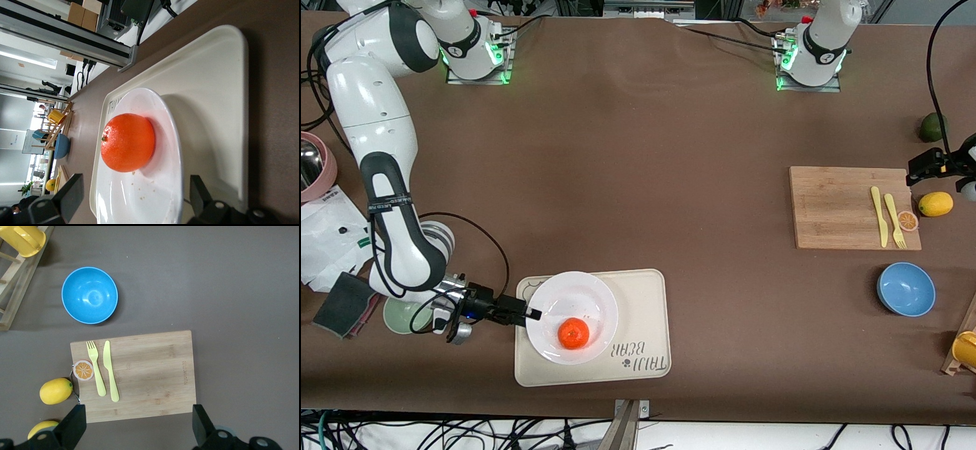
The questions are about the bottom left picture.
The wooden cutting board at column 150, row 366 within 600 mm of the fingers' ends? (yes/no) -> yes
